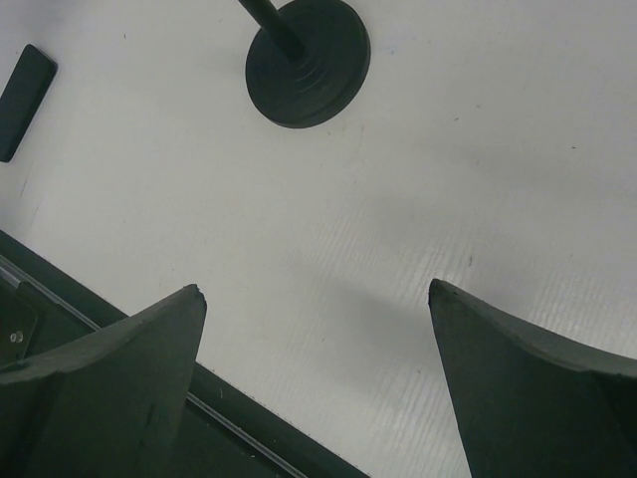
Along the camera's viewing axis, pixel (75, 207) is 0.434m out.
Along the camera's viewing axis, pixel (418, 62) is 0.294m out.
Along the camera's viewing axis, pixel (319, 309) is 0.301m out.
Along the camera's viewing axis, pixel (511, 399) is 0.087m out.
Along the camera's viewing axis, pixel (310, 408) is 0.295m out.
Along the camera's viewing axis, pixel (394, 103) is 0.297m out.
